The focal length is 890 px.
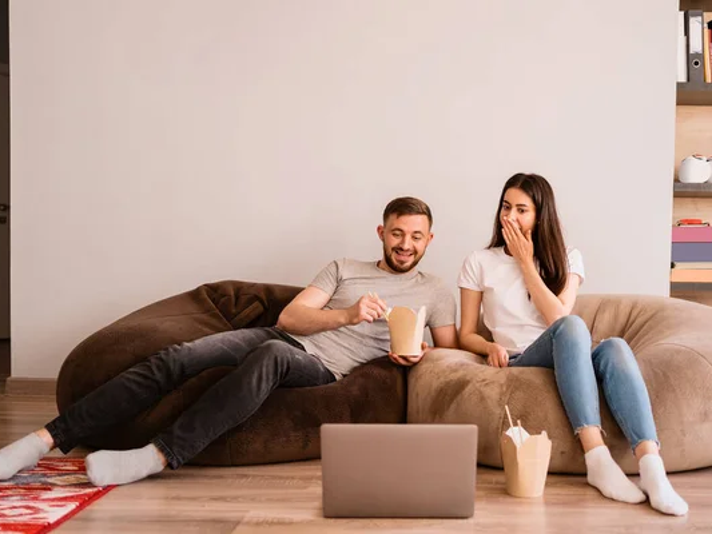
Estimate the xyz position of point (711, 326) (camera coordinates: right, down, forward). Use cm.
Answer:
(116, 19, 291)

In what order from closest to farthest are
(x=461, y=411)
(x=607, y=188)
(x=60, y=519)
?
(x=60, y=519)
(x=461, y=411)
(x=607, y=188)

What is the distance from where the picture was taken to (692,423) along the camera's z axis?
2498mm

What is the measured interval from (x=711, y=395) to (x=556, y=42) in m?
1.83

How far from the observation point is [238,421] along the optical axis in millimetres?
2470

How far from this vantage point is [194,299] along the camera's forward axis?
3.44 m

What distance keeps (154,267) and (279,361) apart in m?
1.49

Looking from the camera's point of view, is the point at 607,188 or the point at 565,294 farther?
the point at 607,188

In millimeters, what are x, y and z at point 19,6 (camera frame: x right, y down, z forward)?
(-1459, -1132, 3865)

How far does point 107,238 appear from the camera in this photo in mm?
3881

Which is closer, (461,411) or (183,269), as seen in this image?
(461,411)

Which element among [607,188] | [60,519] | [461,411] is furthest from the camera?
[607,188]

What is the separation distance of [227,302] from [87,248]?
2.74ft

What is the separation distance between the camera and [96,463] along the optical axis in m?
2.27

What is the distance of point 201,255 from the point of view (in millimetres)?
3870

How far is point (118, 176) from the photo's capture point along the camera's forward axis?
152 inches

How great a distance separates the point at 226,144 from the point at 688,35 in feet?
6.88

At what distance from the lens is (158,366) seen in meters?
2.59

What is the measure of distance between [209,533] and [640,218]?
8.23ft

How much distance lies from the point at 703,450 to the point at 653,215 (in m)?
1.48

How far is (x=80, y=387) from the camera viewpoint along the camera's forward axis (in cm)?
284

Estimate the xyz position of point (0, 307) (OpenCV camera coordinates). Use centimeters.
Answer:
(-267, 31, 669)

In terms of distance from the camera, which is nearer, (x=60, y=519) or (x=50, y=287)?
(x=60, y=519)
